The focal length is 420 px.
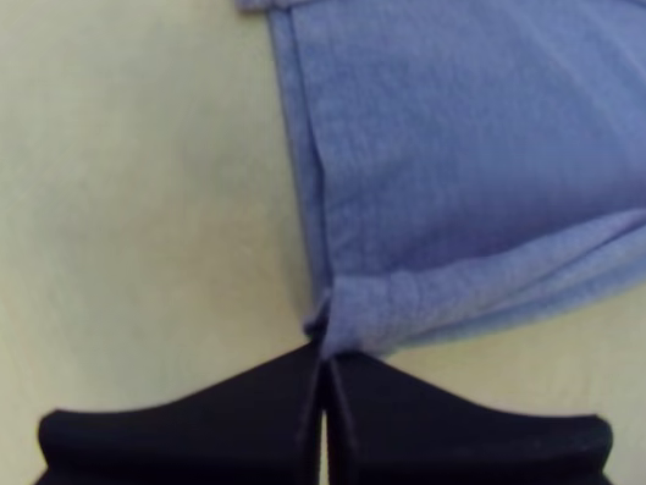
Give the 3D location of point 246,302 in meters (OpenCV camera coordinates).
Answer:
(-0.030, 0.023, 0.160)

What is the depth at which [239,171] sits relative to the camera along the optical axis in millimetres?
155

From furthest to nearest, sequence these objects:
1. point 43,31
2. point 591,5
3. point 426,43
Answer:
point 591,5
point 426,43
point 43,31

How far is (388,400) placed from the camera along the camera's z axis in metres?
0.062

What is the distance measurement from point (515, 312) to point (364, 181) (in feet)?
0.335

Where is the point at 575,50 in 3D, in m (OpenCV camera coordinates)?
(0.146, -0.111, 0.193)

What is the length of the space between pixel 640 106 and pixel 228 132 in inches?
10.39

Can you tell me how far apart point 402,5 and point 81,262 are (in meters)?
0.170

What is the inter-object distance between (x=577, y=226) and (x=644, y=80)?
138 millimetres

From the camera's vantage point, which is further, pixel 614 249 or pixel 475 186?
pixel 614 249

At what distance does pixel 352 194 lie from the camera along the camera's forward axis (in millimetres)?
165

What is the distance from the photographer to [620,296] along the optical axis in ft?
0.732

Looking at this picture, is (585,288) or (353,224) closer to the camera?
(353,224)

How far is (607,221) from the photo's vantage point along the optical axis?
205 mm

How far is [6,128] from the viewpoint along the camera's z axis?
5.01 inches

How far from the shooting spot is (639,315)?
23.3 centimetres

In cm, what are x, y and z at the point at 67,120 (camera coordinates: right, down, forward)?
(-9.7, -4.7, 13.4)

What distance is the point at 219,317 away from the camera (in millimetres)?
158

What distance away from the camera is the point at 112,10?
0.134 meters

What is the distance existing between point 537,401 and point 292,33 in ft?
0.754

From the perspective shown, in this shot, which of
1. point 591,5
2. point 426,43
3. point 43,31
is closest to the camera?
point 43,31

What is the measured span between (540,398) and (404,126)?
172 millimetres
